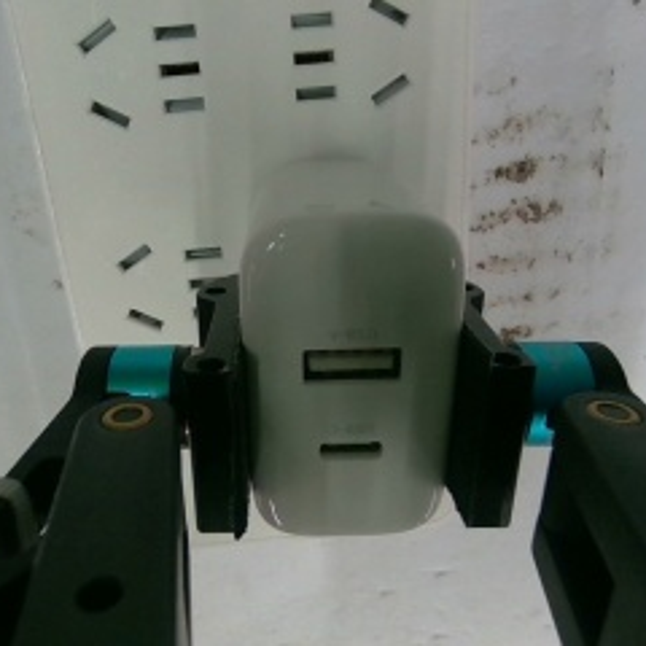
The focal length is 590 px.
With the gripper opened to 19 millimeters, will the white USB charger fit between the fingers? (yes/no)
no
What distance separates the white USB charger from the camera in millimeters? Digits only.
90
